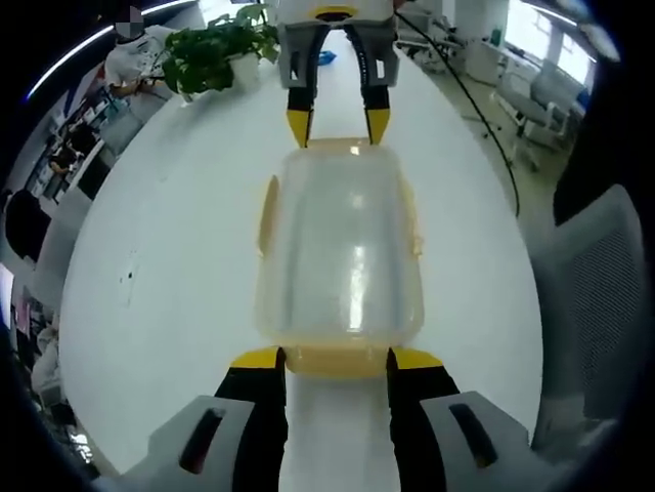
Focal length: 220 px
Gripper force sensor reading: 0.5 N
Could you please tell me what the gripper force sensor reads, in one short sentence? The gripper force sensor reads 0.5 N.
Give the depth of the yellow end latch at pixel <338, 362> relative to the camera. 11.2 cm
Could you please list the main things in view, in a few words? Table, plastic container, grippers, potted plant, chairs, people
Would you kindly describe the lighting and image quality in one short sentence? The scene is brightly lit, with a slightly soft, wide-angle image and dark corners.
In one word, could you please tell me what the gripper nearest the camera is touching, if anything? Container
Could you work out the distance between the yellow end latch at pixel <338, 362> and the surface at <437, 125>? 38.6 cm
